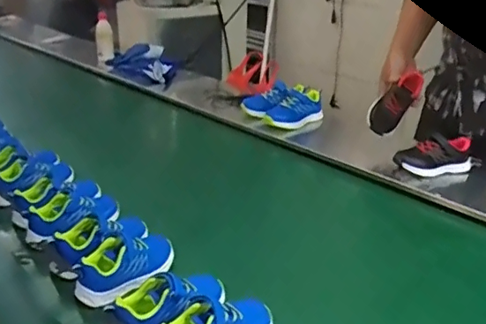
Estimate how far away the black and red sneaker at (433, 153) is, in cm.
109.2
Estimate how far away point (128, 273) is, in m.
0.76
